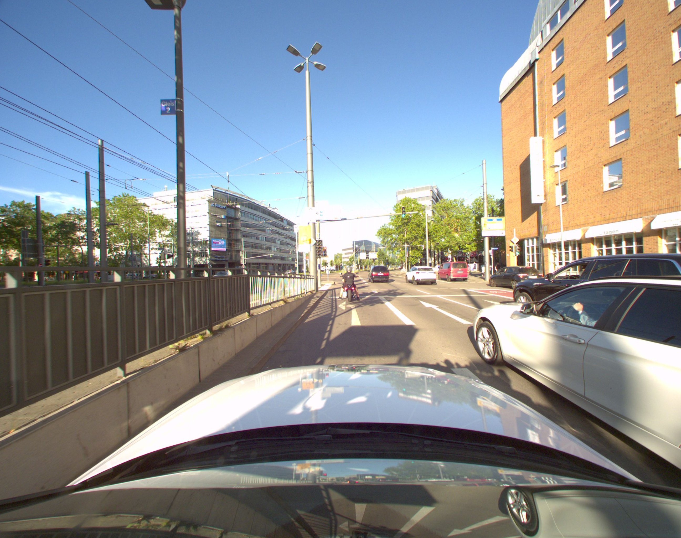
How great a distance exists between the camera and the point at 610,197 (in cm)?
1682

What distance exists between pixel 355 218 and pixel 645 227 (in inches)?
701

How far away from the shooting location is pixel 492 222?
2446 centimetres

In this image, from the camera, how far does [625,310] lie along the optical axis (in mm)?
2088

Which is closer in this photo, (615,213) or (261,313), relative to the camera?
(261,313)

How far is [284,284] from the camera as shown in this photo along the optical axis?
805cm

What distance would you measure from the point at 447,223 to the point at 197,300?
2993 inches

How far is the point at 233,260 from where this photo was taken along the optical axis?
7684cm

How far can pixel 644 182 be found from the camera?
14.9 metres

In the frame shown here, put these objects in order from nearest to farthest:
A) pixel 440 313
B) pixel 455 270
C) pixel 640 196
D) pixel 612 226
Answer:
pixel 440 313, pixel 640 196, pixel 612 226, pixel 455 270

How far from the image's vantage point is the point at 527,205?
81.0ft

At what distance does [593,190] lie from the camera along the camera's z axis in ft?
59.0

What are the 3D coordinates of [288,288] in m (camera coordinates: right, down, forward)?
(-1.89, 0.70, 8.49)

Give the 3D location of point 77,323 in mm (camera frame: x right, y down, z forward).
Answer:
(-2007, 414, 1909)

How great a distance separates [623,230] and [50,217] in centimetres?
9808

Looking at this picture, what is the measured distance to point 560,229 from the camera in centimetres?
2087

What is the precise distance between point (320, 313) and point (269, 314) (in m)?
2.60

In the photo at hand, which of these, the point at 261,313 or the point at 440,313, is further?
the point at 440,313

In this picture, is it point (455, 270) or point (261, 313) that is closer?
point (261, 313)

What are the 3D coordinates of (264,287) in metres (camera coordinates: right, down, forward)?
(-1.95, 0.47, 6.16)

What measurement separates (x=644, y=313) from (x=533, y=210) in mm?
27353

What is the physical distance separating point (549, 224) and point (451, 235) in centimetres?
4457

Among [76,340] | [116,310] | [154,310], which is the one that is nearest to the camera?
[76,340]
